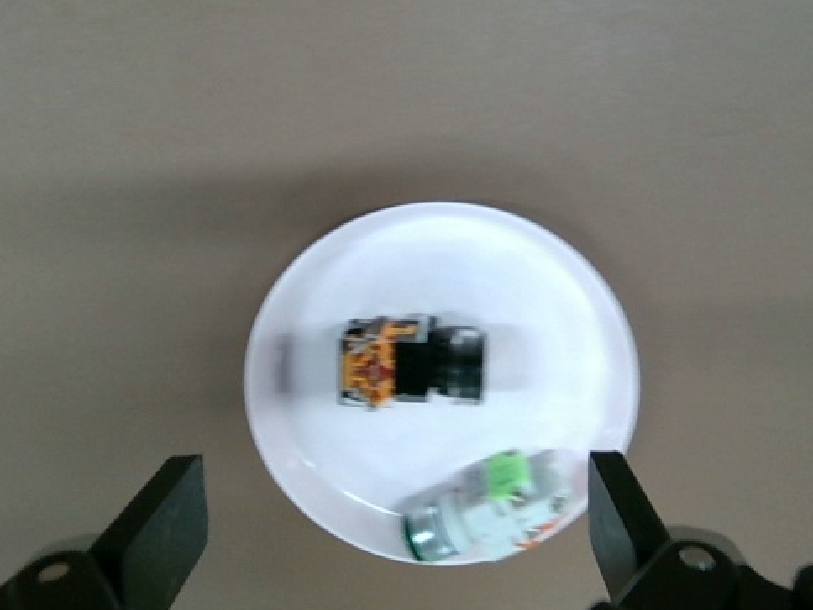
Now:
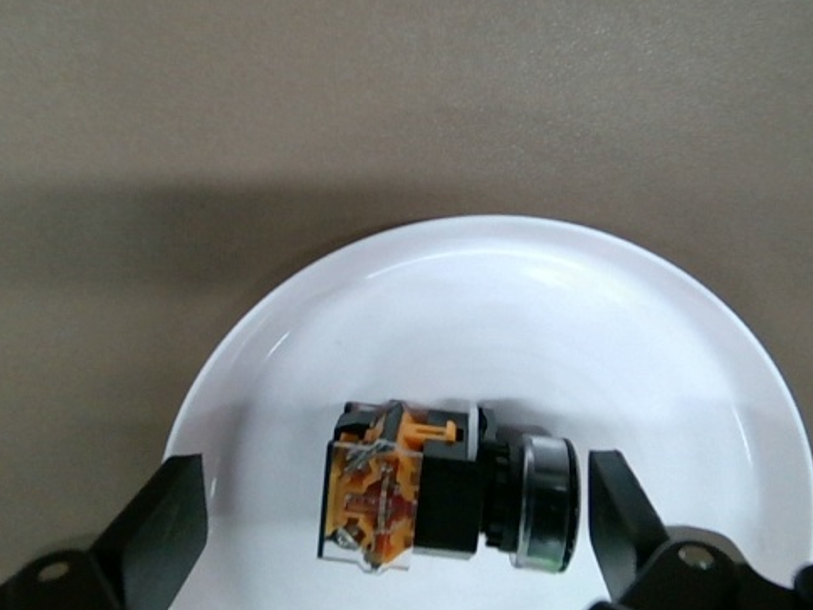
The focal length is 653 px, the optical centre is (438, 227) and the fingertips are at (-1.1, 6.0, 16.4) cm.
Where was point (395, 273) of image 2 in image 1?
[375, 239]
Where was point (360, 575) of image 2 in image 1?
[364, 413]
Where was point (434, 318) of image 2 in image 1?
[399, 264]
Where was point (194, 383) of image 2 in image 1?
[259, 314]
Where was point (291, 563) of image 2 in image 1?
[324, 411]
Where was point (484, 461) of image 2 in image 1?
[432, 343]
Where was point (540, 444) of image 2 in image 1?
[466, 334]
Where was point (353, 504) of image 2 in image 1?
[356, 373]
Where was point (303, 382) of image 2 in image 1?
[324, 309]
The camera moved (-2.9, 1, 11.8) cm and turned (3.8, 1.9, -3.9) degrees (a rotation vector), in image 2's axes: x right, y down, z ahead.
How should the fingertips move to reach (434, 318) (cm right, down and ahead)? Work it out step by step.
Match in image 1: (399, 264)
Lens distortion: small
With the camera's turn undone = (399, 264) rotated by (-3.8, -1.9, 3.9) degrees = (373, 304)
Disparity in x = 373 - 434 = -61 px
Pixels from centre = 373 - 438 = -65 px
Depth = (focal length * move right - pixels from centre * move ahead) / disparity = (653 * (-2.9) - (-65) * 11.8) / (-61) = (-1893.7 - (-767)) / (-61) = -1126.7 / (-61) = 18.5 cm
Right of the camera = (x - centre x) * depth / focal length = (434 - 438) * 18.5 / 653 = -0.1 cm
Down from the camera = (y - centre y) * depth / focal length = (318 - 227) * 18.5 / 653 = 2.6 cm
Offset = (right, down, depth) - fingertips = (-0.1, 2.6, 18.5) - (-1.1, 6.0, 16.4) = (1.0, -3.4, 2.1) cm
Is that point where the fingertips would close? no
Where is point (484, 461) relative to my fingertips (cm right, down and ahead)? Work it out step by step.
Match in image 1: (432, 343)
Lens distortion: small
With the camera's turn undone = (432, 343) rotated by (-3.8, -1.9, 3.9) degrees = (401, 387)
Disparity in x = 401 - 484 = -83 px
Pixels from centre = 401 - 438 = -37 px
Depth = (focal length * move right - pixels from centre * move ahead) / disparity = (653 * (-2.9) - (-37) * 11.8) / (-83) = (-1893.7 - (-436.6)) / (-83) = -1457.1 / (-83) = 17.6 cm
Right of the camera = (x - centre x) * depth / focal length = (484 - 438) * 17.6 / 653 = 1.2 cm
Down from the camera = (y - centre y) * depth / focal length = (461 - 227) * 17.6 / 653 = 6.3 cm
Offset = (right, down, depth) - fingertips = (1.2, 6.3, 17.6) - (-1.1, 6.0, 16.4) = (2.3, 0.3, 1.2) cm
Is that point where the fingertips would close? maybe
